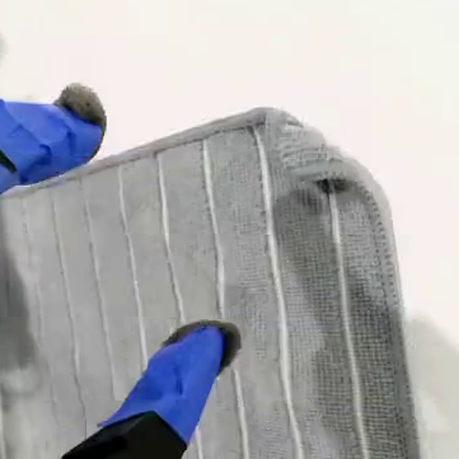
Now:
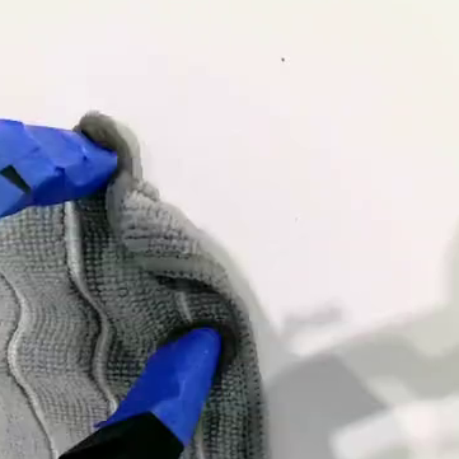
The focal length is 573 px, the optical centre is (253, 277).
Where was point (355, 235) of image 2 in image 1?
out of view
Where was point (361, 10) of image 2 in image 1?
out of view
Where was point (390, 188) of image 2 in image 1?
out of view
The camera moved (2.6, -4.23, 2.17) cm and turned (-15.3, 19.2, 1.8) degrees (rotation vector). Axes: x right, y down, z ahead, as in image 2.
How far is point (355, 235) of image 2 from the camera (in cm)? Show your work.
In image 1: out of view, so can't triangulate
Depth by eye ~ 12.2 cm
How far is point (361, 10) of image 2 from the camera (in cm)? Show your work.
In image 1: out of view, so can't triangulate
Depth by eye ~ 10.7 cm
